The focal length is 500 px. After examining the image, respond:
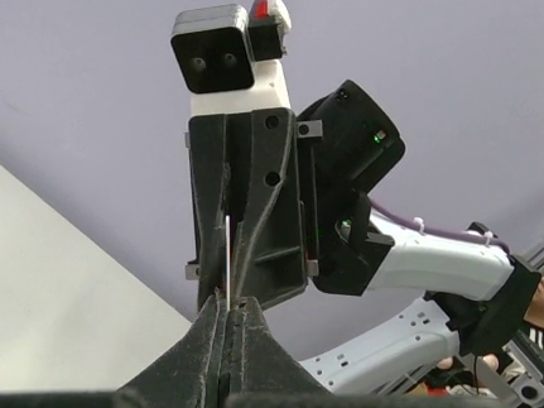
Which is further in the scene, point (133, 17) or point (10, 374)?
point (133, 17)

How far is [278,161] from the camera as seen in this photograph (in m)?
0.259

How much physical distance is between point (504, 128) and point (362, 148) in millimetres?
517

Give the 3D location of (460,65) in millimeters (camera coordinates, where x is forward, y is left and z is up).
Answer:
(765, -282, 207)

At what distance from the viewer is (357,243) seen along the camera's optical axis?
0.394 metres

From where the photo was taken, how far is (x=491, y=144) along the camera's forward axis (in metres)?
0.794

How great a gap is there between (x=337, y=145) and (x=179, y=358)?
11.71 inches

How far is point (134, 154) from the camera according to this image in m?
0.783

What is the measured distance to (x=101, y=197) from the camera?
0.799m

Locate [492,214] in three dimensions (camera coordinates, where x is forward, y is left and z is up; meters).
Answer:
(0.821, -0.364, -0.017)

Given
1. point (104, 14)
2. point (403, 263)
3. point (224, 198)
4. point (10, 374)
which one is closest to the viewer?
point (224, 198)

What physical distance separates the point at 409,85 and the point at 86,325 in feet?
1.898

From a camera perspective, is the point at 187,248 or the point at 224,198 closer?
the point at 224,198

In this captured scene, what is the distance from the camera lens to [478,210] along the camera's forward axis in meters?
0.819

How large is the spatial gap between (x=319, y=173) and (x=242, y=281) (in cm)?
17.9

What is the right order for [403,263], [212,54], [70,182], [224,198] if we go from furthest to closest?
[70,182], [403,263], [212,54], [224,198]

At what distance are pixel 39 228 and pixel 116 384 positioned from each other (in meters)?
0.274

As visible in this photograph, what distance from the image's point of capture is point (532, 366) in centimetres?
82.7

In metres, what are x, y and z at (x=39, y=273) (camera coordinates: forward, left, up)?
(0.625, 0.301, -0.090)

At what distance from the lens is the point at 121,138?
2.551 feet

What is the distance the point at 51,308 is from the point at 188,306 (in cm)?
28.9

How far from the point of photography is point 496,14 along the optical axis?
750 mm

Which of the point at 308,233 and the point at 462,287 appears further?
the point at 462,287
